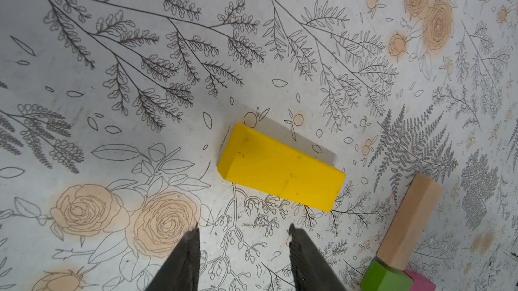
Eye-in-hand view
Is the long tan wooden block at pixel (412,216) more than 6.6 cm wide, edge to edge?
no
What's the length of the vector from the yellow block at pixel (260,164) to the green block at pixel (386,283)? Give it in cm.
roughly 19.6 cm
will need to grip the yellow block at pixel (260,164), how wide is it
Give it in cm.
roughly 2.9 cm
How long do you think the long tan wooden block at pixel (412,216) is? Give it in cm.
roughly 8.7 cm
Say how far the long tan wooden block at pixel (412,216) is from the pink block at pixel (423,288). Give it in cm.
roughly 10.9 cm
